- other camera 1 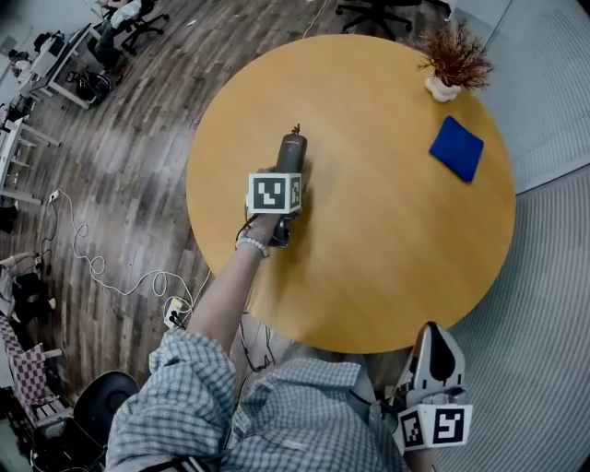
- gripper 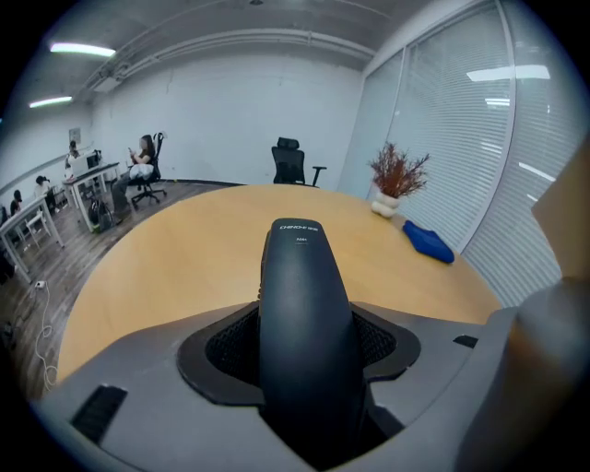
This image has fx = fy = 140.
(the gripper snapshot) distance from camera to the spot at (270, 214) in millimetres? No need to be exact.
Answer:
329
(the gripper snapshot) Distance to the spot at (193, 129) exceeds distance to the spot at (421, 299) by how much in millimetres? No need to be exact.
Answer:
1713
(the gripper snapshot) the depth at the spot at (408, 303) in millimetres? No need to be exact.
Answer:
165
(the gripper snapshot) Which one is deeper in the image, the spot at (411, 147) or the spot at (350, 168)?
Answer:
spot at (350, 168)
